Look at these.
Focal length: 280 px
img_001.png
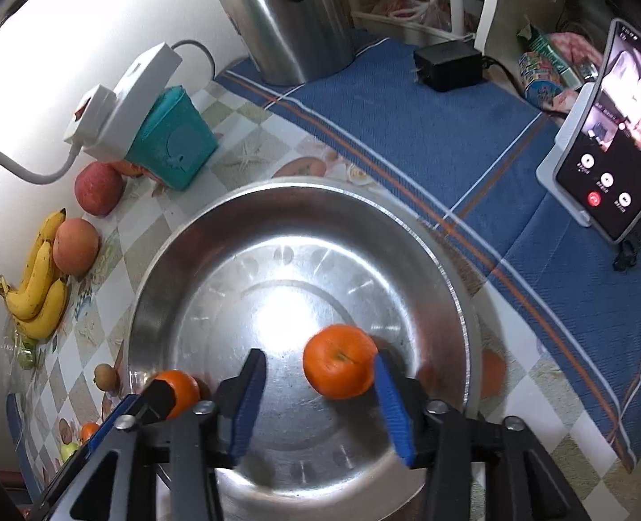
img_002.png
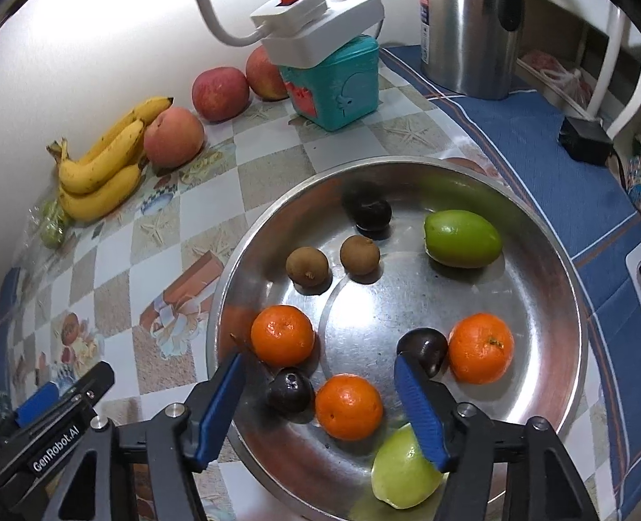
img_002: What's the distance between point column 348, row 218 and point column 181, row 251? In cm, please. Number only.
14.4

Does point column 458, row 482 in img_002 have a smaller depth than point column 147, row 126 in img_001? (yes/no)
yes

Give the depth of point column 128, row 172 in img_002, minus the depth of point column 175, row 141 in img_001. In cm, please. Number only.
4.5

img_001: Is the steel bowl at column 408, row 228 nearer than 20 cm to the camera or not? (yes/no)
yes

